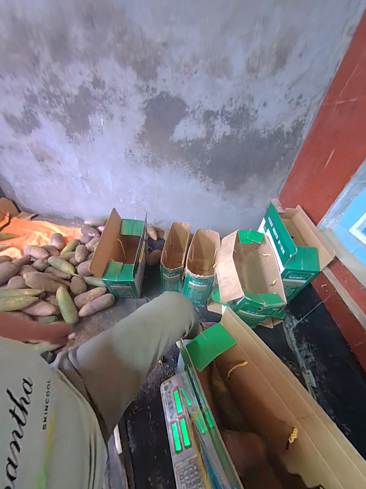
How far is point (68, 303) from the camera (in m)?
0.753
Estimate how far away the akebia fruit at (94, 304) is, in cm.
81.7
